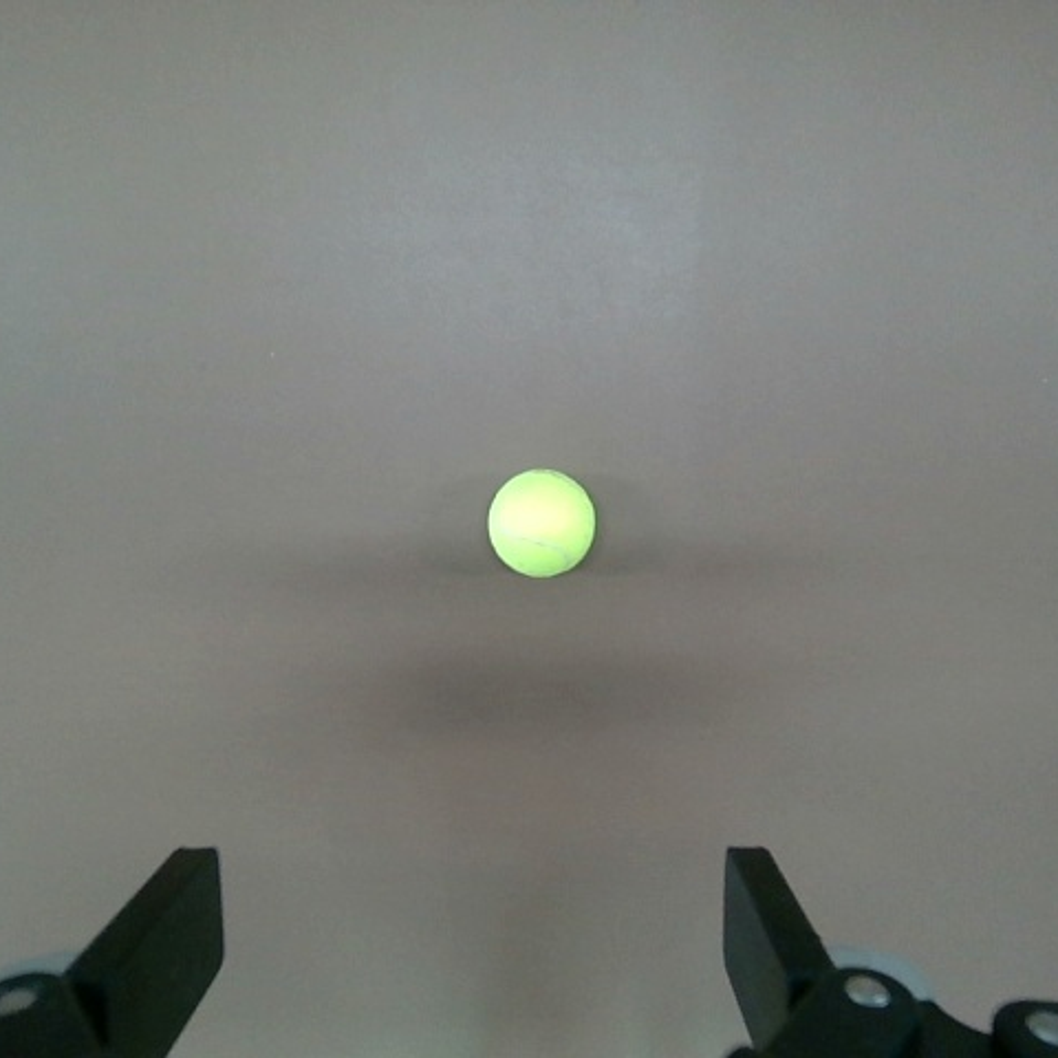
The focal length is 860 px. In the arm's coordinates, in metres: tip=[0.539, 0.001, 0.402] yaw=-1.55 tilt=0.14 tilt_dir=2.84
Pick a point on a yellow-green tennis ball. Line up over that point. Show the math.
Yellow-green tennis ball: at (538, 516)
Going straight down, the gripper lands at: (537, 511)
Error right in the picture ≈ 0.001 m
Error up in the picture ≈ -0.003 m
Picture right, in the arm's axes = (cos(yaw), sin(yaw)) = (cos(-1.55), sin(-1.55)) = (0.021, -1.000)
Picture up, in the arm's axes = (-sin(yaw), cos(yaw)) = (1.000, 0.021)
Move = error right × picture right + error up × picture up = 0.001 × (0.021, -1.000) + (-0.003) × (1.000, 0.021) = (-0.003, -0.001) m
New position = tip + move = (0.539, 0.001) + (-0.003, -0.001) = (0.536, 0.000) m
Distance to move = √((-0.003)² + (-0.001)²) = 0.003 m
Lined up to begin with (within 0.02 m)? 0.003 < 0.02, so yes
